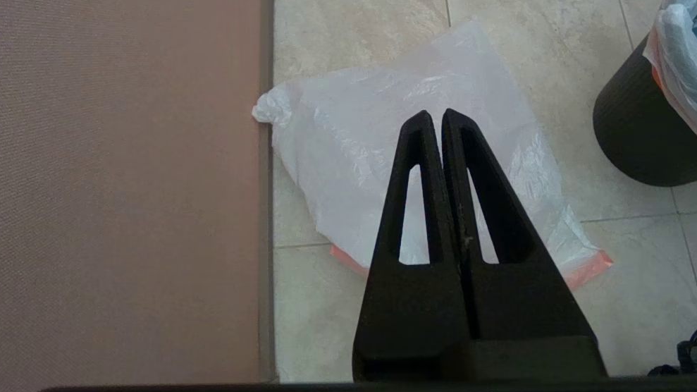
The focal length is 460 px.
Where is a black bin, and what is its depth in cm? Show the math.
Pixel: (652, 146)
Edges: (611, 78), (692, 181)
Apparent span = sqrt((692 - 611)**2 + (181 - 78)**2) = 131 px
Physical span ~ 17.9 cm
Depth = focal length * physical span / apparent span = 460 * 17.9 / 131 = 62.9 cm
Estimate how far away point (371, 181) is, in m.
0.53
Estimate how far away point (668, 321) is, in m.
0.65
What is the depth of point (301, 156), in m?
0.57
